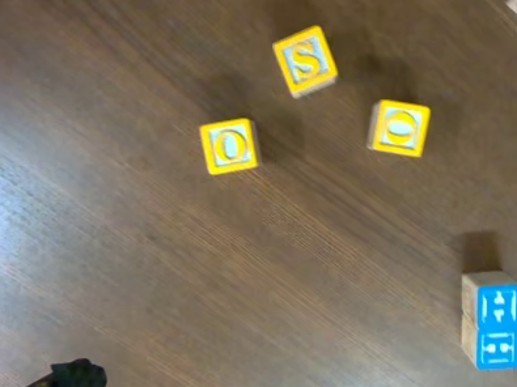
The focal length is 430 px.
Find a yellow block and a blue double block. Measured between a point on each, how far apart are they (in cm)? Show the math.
Yellow block: pixel (228, 137), depth ≈ 26.1 cm
Blue double block: pixel (499, 313), depth ≈ 28.4 cm
Gap across the image ≈ 20.9 cm
Depth gap = 28.4 − 26.1 = 2.3 cm
Total distance = √(gap across the image² + depth gap²) = √(20.9² + 2.3²) = 21.0 cm
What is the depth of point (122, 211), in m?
0.301
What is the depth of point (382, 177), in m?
0.297
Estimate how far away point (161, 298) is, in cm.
31.4
